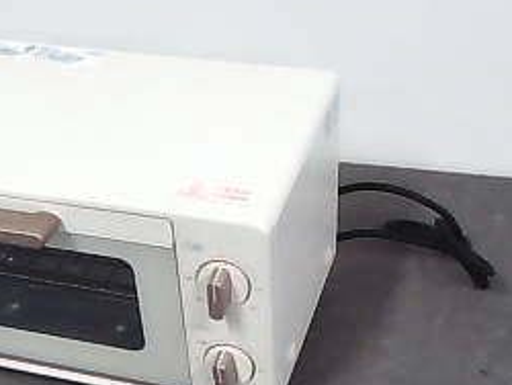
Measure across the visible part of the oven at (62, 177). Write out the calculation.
Actual size: about 26.1 cm
Opposite edges: (43, 373), (75, 49)
Size in pixels = sqrt((75 - 43)^2 + (373 - 49)^2) = 326 px
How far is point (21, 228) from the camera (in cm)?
59.7
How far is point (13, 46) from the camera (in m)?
0.76
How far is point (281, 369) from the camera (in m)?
0.67
